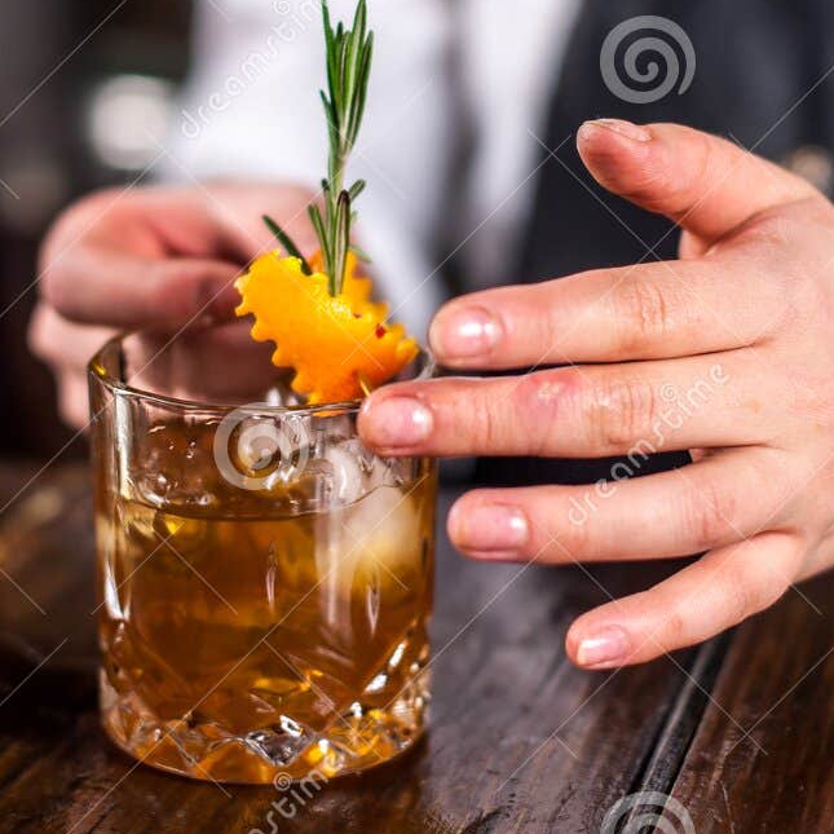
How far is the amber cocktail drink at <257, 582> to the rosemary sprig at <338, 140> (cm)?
Around 10.2 cm, point to point.

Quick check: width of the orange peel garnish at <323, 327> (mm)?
Close to 29 mm.

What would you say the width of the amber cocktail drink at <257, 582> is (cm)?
It's about 7.7 cm across.

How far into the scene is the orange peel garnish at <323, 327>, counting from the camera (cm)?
Its depth is about 58.9 cm.

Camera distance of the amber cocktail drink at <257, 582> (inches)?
Estimated at 23.3 in.

